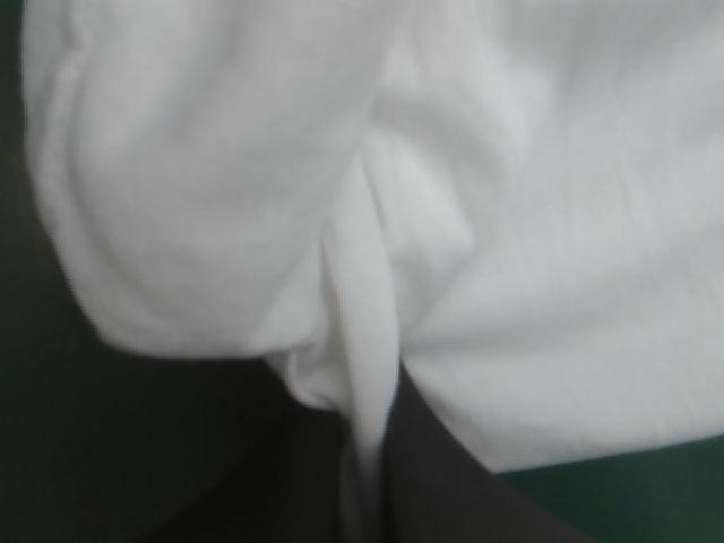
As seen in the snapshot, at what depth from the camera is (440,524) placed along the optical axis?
0.06 m

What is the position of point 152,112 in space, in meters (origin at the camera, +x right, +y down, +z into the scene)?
(-0.026, -0.017, 0.072)

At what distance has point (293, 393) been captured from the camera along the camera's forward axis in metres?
0.09

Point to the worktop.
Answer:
(644, 485)

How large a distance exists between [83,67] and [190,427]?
67 mm

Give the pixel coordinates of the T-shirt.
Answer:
(543, 226)

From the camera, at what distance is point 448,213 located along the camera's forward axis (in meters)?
0.09

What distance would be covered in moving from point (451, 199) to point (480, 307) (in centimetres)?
2.1

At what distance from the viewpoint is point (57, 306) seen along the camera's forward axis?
0.313 ft

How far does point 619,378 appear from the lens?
0.338 ft

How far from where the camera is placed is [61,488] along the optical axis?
0.360ft

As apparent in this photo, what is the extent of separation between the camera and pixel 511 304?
0.319 feet

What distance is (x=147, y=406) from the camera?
104 mm

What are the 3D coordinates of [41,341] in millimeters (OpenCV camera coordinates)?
(-55, 17, 98)

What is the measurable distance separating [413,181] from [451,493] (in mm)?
44

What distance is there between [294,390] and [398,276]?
0.078 ft

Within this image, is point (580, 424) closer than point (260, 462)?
No

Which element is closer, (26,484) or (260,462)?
(260,462)
